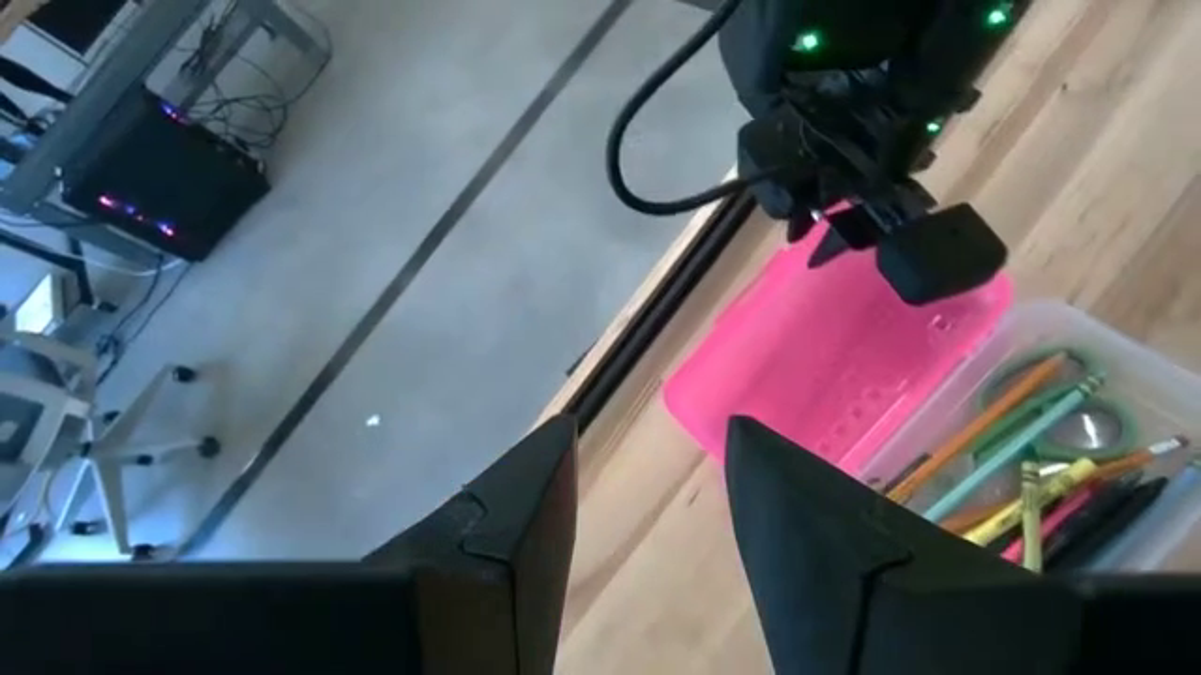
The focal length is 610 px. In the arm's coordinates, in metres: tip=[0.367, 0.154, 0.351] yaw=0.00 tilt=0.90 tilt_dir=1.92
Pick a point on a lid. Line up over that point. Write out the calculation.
Lid: at (843, 355)
Where the gripper would land: (837, 597)
Error right in the picture ≈ 0.032 m
Error up in the picture ≈ 0.163 m
Picture right, in the arm's axes = (cos(yaw), sin(yaw)) = (cos(0.00), sin(0.00)) = (1.000, 0.000)
Picture up, in the arm's axes = (-sin(yaw), cos(yaw)) = (0.000, 1.000)
Move = error right × picture right + error up × picture up = 0.032 × (1.000, 0.000) + 0.163 × (0.000, 1.000) = (0.032, 0.163) m
New position = tip + move = (0.367, 0.154) + (0.032, 0.163) = (0.399, 0.317) m
Length of the move = √(0.032² + 0.163²) = 0.166 m
Already lined up (within 0.02 m)? 0.166 ≥ 0.02, so no
